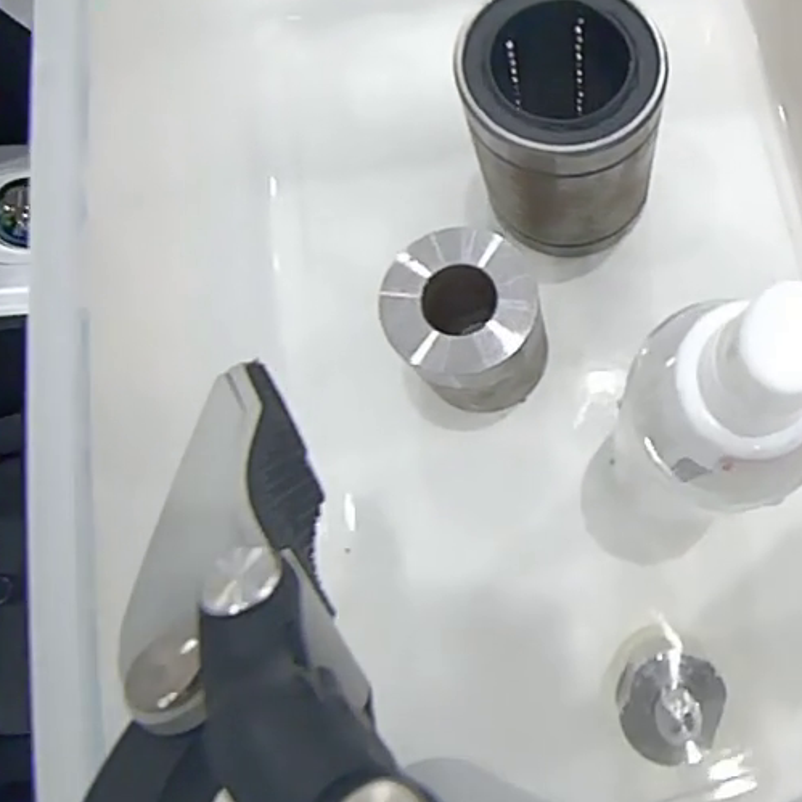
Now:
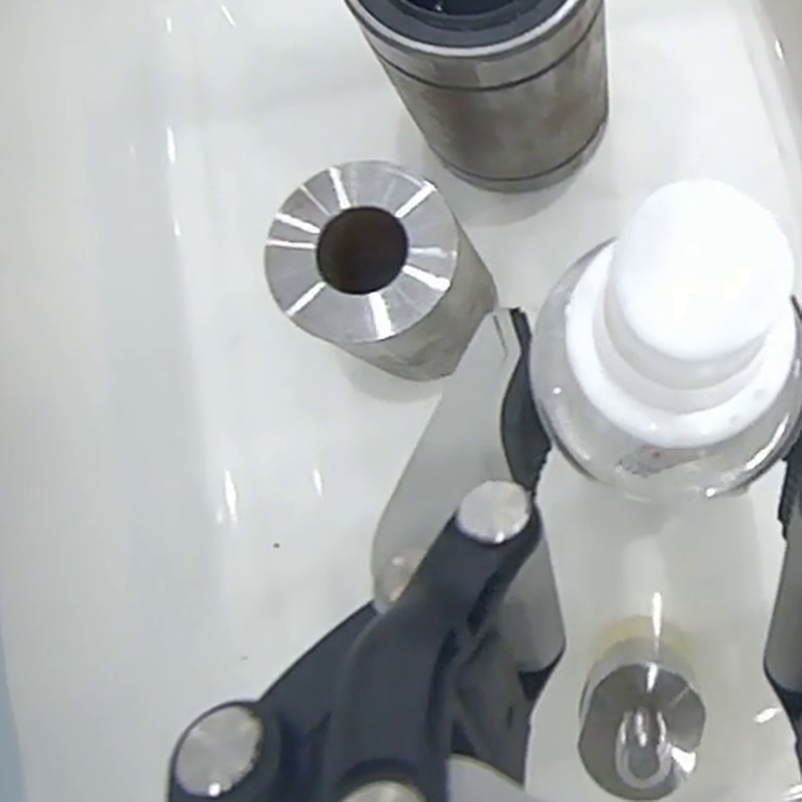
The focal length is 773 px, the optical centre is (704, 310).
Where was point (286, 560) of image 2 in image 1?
[352, 564]
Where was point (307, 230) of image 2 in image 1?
[414, 282]
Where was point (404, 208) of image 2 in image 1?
[492, 267]
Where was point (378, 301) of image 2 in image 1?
[476, 342]
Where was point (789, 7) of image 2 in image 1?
out of view
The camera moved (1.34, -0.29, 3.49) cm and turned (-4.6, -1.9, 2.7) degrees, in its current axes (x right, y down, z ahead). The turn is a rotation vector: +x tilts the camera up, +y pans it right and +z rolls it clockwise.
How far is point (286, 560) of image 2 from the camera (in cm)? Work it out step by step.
In image 1: (352, 564)
Lens distortion: small
Corrected for the turn = (352, 564) rotated by (4.6, 1.9, -2.7) degrees = (401, 509)
Disparity in x = 401 − 286 = 115 px
Pixels from centre = 401 − 704 = -303 px
Depth = (focal length × move right − pixels from centre × move ahead) / disparity = (773 × 1.34 − (-303) × 3.49) / 115 = (1035.82 − (-1057.47)) / 115 = 2093.29 / 115 = 18.2 cm
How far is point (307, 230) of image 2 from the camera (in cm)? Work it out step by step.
In image 1: (414, 282)
Lens distortion: small
Corrected for the turn = (414, 282) rotated by (4.6, 1.9, -2.7) degrees = (439, 233)
Disparity in x = 439 − 307 = 132 px
Pixels from centre = 439 − 704 = -265 px
Depth = (focal length × move right − pixels from centre × move ahead) / disparity = (773 × 1.34 − (-265) × 3.49) / 132 = (1035.82 − (-924.85)) / 132 = 1960.67 / 132 = 14.9 cm
